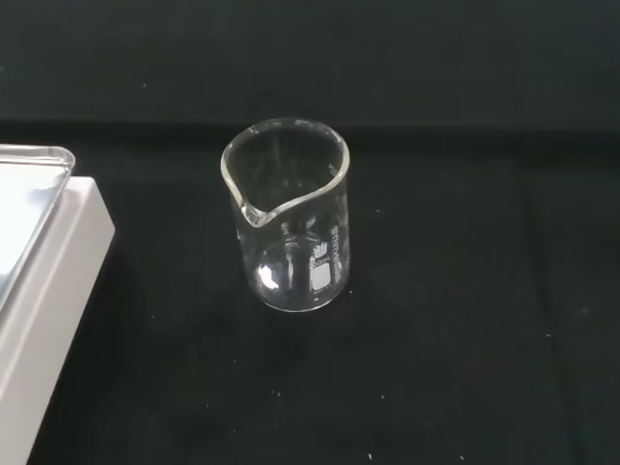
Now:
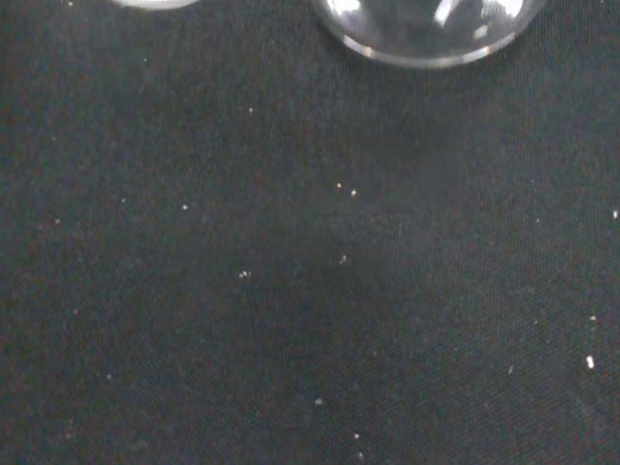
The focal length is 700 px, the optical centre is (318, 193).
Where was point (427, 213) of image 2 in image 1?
[306, 401]
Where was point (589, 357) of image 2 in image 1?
[368, 454]
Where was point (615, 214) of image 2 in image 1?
[381, 396]
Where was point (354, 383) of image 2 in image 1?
out of view
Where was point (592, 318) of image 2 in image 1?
[370, 439]
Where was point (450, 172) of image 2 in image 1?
[316, 382]
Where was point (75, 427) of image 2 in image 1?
out of view
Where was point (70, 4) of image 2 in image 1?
[151, 316]
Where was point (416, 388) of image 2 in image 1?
out of view
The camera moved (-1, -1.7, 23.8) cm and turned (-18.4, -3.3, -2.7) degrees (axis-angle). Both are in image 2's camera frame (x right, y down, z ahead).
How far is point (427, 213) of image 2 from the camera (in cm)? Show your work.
Match in image 1: (306, 401)
Lens distortion: small
With the camera's turn undone = (306, 401) rotated by (18.4, 3.3, 2.7) degrees = (342, 171)
Disparity in x = 342 - 427 = -85 px
Pixels from centre = 342 - 318 = 24 px
Depth = (focal length * move right - pixels from centre * move ahead) / disparity = (700 * (-1) - 24 * 23.8) / (-85) = (-700 - 571.2) / (-85) = -1271.2 / (-85) = 15.0 cm
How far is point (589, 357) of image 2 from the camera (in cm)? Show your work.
Match in image 1: (368, 454)
Lens distortion: small
With the camera's turn undone = (368, 454) rotated by (18.4, 3.3, 2.7) degrees = (398, 222)
Disparity in x = 398 - 589 = -191 px
Pixels from centre = 398 - 318 = 80 px
Depth = (focal length * move right - pixels from centre * move ahead) / disparity = (700 * (-1) - 80 * 23.8) / (-191) = (-700 - 1904) / (-191) = -2604 / (-191) = 13.6 cm
